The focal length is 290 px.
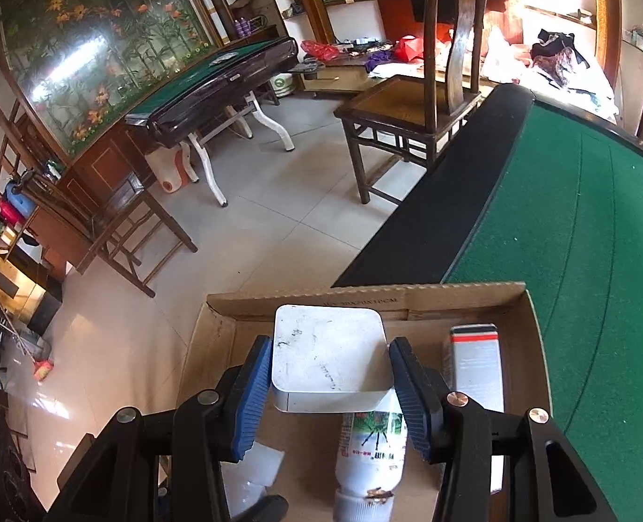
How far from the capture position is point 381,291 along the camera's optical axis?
151 mm

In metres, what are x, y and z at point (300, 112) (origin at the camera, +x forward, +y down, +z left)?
(2.122, -1.212, 0.179)

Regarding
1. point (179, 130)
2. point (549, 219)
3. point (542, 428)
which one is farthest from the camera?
point (179, 130)

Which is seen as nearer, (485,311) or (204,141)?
(485,311)

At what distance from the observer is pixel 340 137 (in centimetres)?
171.5

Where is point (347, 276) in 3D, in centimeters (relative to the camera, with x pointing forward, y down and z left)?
(22.2, 1.2, -2.0)

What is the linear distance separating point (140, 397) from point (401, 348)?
1.457 m

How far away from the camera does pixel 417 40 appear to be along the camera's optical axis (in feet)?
4.576

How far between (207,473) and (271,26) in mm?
3130

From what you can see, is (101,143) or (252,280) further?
(101,143)

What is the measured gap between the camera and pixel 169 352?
1161 mm

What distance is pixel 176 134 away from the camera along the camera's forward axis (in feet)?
3.456

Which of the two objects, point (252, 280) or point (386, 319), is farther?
point (252, 280)

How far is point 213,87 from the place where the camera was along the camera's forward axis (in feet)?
3.453

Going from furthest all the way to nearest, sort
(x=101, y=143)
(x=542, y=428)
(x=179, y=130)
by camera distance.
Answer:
(x=101, y=143) > (x=179, y=130) > (x=542, y=428)

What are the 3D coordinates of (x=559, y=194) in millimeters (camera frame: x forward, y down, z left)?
(204, -68, -232)

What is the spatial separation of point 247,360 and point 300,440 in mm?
91

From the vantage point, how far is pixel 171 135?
1.037m

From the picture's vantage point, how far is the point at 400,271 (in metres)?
0.209

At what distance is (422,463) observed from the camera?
123mm

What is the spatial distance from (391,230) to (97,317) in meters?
2.042

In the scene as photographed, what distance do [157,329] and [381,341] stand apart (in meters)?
1.461

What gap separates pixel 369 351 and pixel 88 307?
90.09 inches
